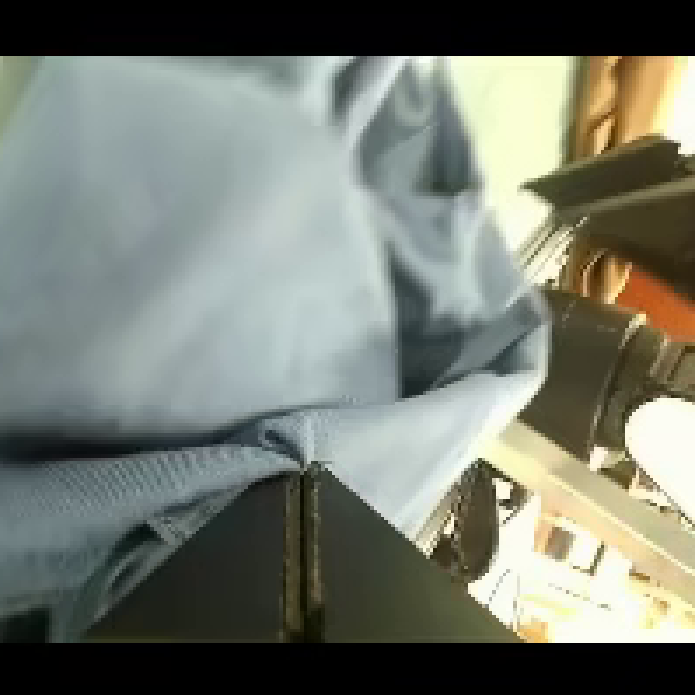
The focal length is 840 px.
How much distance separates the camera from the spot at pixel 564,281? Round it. about 65 centimetres
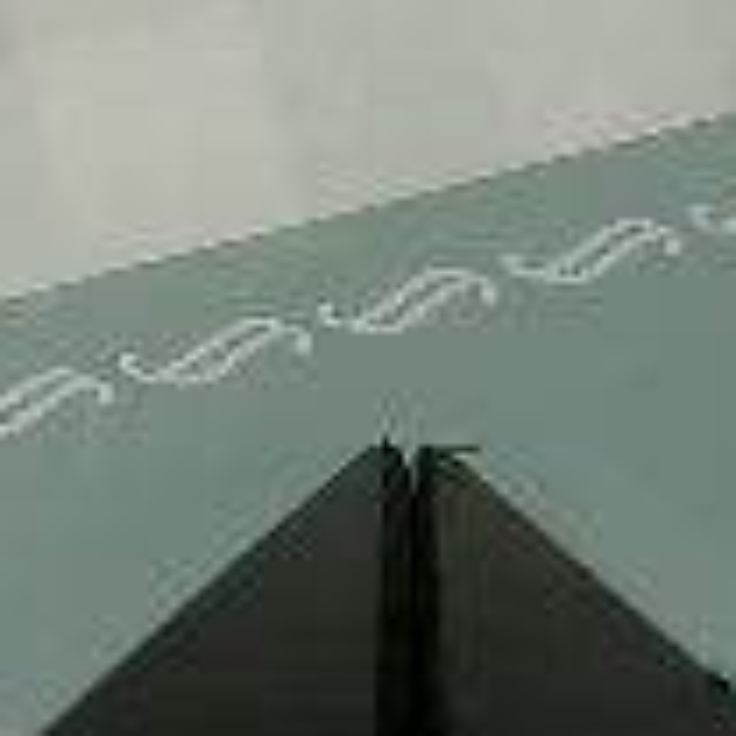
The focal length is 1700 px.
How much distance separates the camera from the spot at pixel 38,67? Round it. about 28 centimetres
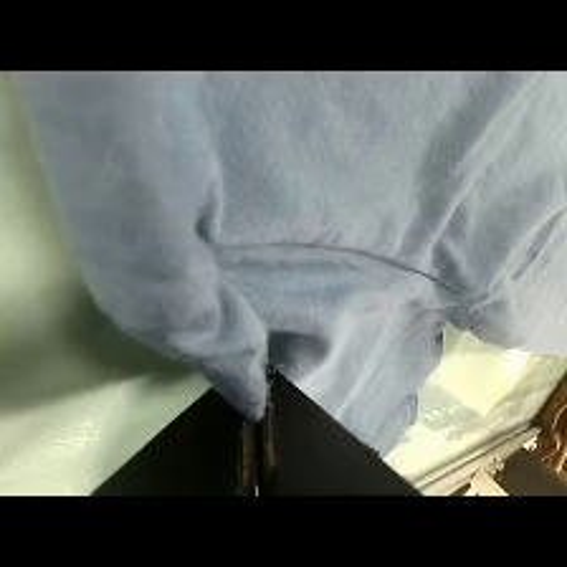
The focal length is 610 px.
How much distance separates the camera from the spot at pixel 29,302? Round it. about 12 centimetres
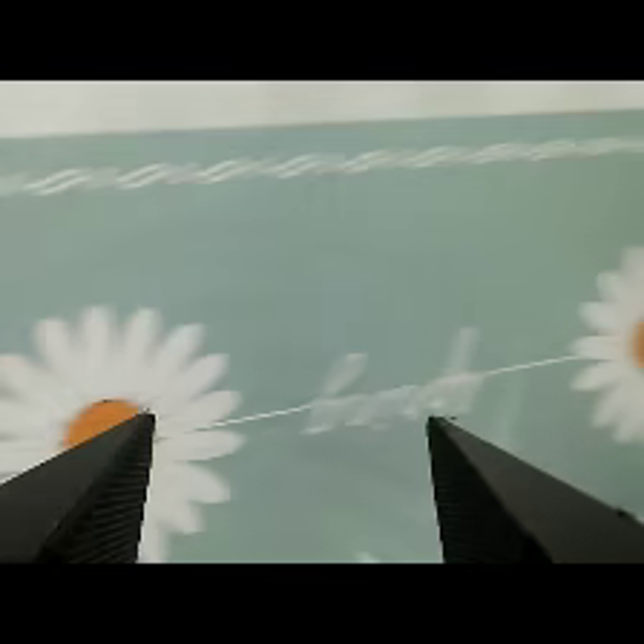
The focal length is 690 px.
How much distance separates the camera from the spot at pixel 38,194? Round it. about 29 centimetres
